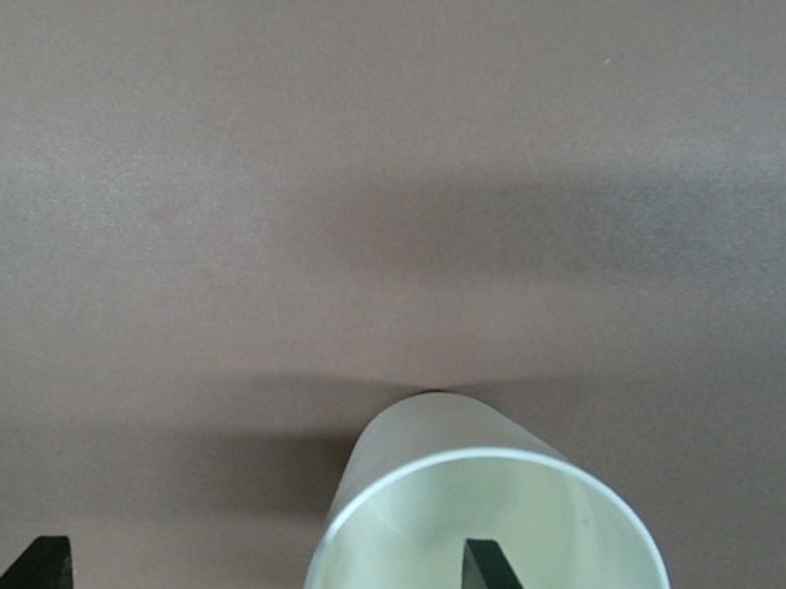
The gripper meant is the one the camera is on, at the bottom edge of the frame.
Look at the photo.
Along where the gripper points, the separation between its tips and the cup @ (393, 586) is 0.030 m.
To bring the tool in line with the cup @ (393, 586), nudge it right.
